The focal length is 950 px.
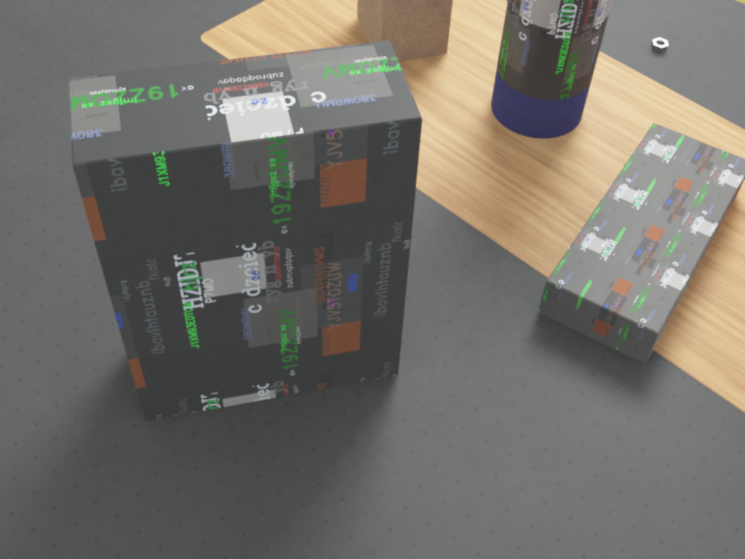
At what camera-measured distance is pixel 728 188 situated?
26.98 inches

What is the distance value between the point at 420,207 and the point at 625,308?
17.7cm

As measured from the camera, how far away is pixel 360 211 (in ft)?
1.60

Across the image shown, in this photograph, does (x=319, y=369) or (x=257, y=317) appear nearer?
(x=257, y=317)

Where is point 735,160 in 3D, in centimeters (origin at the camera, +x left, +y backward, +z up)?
(-26.9, -70.5, 8.8)

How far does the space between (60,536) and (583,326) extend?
1.151 feet

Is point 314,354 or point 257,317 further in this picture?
point 314,354

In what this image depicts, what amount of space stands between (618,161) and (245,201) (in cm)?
39.1

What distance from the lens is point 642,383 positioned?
0.62 m

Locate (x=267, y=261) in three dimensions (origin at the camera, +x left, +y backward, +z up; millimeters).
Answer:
(55, -499, 9)

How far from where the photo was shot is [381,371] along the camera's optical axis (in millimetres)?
604

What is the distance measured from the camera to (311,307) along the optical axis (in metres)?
0.54

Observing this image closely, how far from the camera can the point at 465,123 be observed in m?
0.77

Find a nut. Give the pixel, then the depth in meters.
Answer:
[659,45], 0.840 meters

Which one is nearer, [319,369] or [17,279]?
[319,369]

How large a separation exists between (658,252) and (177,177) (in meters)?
0.35

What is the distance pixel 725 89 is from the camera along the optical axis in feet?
2.67

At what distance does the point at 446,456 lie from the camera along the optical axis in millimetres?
577
